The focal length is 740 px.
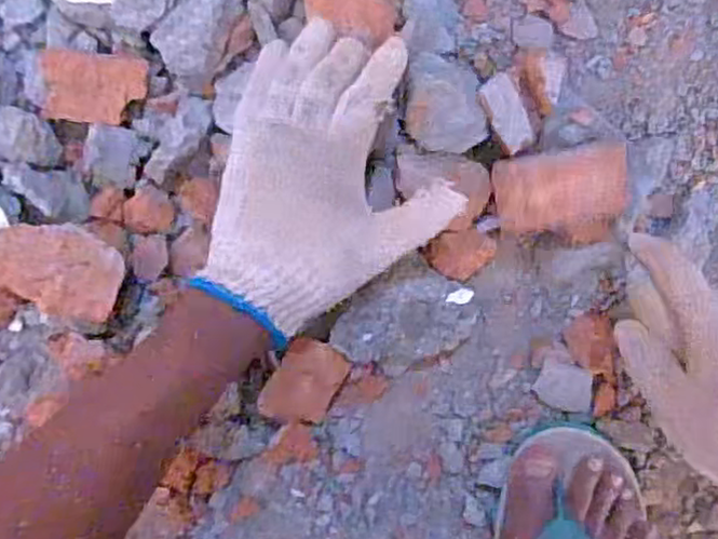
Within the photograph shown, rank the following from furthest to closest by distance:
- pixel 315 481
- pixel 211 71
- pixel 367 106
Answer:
pixel 315 481, pixel 211 71, pixel 367 106

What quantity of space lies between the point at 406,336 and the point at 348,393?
61mm

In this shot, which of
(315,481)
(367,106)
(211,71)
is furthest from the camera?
(315,481)

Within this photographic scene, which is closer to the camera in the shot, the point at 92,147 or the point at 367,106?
the point at 367,106

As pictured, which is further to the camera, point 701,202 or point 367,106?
point 701,202

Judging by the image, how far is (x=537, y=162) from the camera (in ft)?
1.425

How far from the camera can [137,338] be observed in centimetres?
51.5

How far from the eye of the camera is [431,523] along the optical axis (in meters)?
0.540

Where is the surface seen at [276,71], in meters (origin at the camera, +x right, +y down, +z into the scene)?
(-0.047, -0.120, 0.456)

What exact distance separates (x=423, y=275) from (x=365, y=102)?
126 mm

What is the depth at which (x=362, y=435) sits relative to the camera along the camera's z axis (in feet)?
1.745

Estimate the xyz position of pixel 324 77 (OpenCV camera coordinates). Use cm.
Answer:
(-1.8, -11.4, 44.2)

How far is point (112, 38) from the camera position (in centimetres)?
48.9

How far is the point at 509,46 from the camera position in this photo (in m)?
0.491

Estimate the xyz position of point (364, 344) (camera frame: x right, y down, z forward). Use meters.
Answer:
(0.006, 0.049, 0.498)

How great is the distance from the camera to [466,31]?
49.2 centimetres

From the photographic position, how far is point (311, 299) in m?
0.439

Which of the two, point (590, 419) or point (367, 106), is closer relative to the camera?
point (367, 106)

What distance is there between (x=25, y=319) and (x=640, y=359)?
39.1 centimetres

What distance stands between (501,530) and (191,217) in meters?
0.305

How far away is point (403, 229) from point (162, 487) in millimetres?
242

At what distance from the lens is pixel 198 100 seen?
49.5cm

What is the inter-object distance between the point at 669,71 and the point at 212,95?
0.321 m
